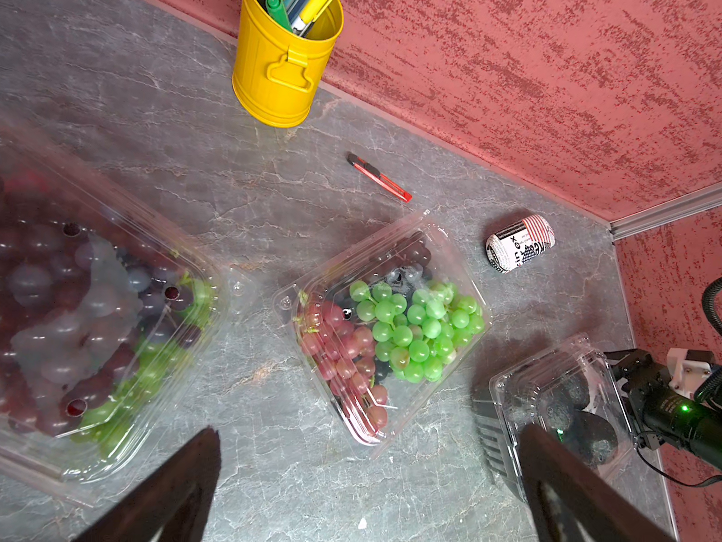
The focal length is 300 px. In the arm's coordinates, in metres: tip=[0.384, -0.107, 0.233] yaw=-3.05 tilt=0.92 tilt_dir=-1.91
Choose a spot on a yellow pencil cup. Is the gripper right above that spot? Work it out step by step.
Yellow pencil cup: pixel (281, 61)
Going straight down, the gripper lands at: (256, 403)
Error right in the image ≈ -0.025 m (measured parallel to the ground, though from here the point appears right of the landing spot)
Error up in the image ≈ 0.279 m
Image right, in the arm's axes = (cos(yaw), sin(yaw)) = (cos(-3.05), sin(-3.05)) = (-0.996, -0.091)
Image up, in the arm's axes = (-sin(yaw), cos(yaw)) = (0.091, -0.996)
Move = error right * image right + error up * image up = -0.025 * (-0.996, -0.091) + 0.279 * (0.091, -0.996) = (0.050, -0.276) m
Target = tip + move = (0.384, -0.107) + (0.050, -0.276) = (0.434, -0.383) m
Distance to move = sqrt(0.050^2 + (-0.276)^2) = 0.280 m
Lined up (within 0.02 m)? 0.280 >= 0.02, so no
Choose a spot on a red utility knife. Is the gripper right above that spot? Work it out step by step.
Red utility knife: pixel (362, 166)
Going straight down, the gripper lands at: (256, 403)
Error right in the image ≈ 0.099 m
Error up in the image ≈ 0.267 m
Image right, in the arm's axes = (cos(yaw), sin(yaw)) = (cos(-3.05), sin(-3.05)) = (-0.996, -0.091)
Image up, in the arm's axes = (-sin(yaw), cos(yaw)) = (0.091, -0.996)
Move = error right * image right + error up * image up = 0.099 * (-0.996, -0.091) + 0.267 * (0.091, -0.996) = (-0.074, -0.275) m
Target = tip + move = (0.384, -0.107) + (-0.074, -0.275) = (0.310, -0.382) m
Distance to move = sqrt((-0.074)^2 + (-0.275)^2) = 0.285 m
Lined up (within 0.02 m)? 0.285 >= 0.02, so no
